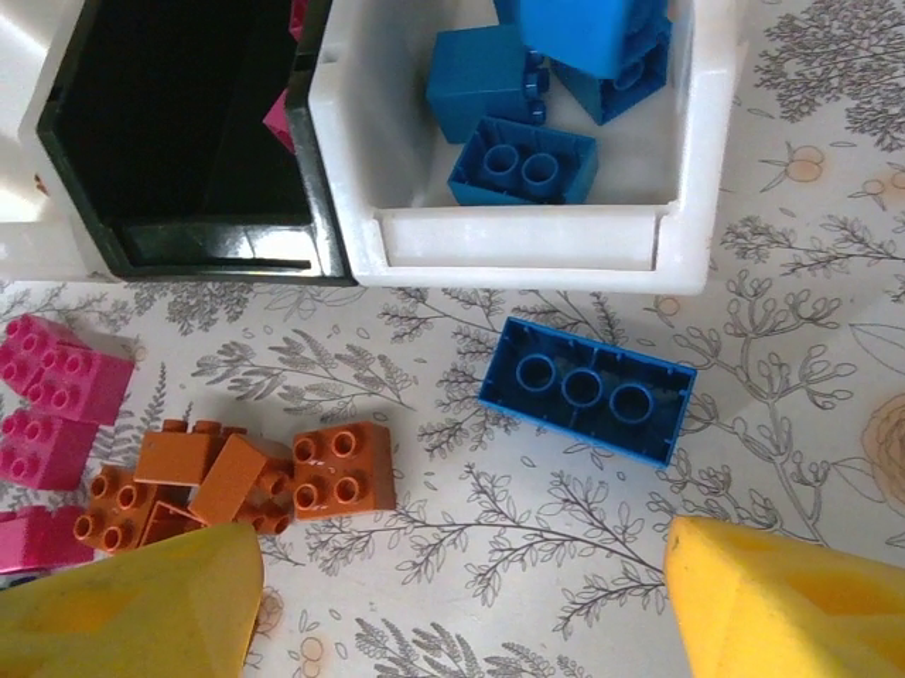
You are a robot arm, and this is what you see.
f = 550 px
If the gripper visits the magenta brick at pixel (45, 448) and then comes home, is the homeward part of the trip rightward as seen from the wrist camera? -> yes
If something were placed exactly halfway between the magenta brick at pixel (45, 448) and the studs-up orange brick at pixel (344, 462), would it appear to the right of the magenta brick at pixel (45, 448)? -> yes
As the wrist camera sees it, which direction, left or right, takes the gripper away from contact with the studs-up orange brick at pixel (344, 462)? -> right
